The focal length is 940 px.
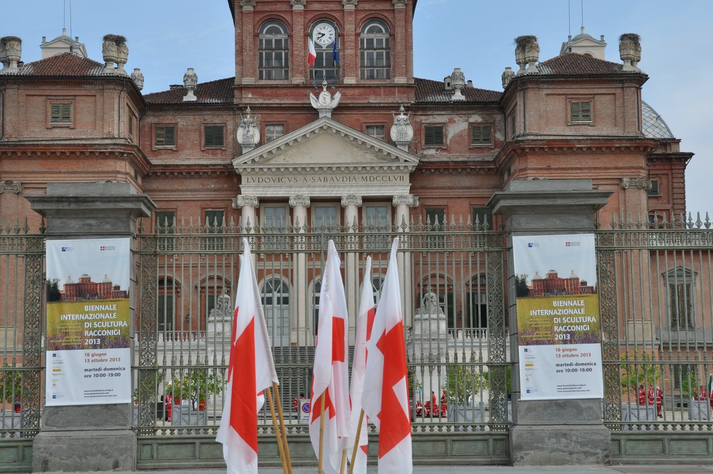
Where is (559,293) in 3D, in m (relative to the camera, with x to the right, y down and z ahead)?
(2.87, 0.81, 13.31)

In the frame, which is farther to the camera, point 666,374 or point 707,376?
point 666,374

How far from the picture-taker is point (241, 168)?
4266 centimetres

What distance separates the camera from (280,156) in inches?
1675

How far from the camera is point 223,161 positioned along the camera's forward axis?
44442 mm

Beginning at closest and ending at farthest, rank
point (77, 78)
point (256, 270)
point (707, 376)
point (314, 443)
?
point (314, 443) → point (256, 270) → point (707, 376) → point (77, 78)

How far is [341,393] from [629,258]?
7493mm

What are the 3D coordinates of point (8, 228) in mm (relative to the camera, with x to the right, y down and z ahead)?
(-5101, -129, 13720)

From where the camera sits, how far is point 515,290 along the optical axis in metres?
13.3

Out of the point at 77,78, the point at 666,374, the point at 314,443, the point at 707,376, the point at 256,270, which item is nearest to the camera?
the point at 314,443

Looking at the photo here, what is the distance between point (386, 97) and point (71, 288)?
33735 millimetres

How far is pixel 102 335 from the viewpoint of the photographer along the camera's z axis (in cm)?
1313

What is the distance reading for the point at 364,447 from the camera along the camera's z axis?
846cm

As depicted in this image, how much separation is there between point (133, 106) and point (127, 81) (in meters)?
2.34

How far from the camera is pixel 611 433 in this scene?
13.4 meters

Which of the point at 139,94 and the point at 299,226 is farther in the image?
the point at 139,94

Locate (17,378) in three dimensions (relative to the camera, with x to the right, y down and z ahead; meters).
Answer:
(-5.08, 2.12, 14.03)

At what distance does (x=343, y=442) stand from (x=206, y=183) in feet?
123

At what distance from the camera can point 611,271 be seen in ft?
45.0

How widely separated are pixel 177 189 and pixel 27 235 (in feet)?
102

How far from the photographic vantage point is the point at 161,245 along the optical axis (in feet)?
45.3

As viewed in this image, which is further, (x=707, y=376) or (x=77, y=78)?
(x=77, y=78)

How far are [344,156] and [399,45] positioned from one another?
718 centimetres
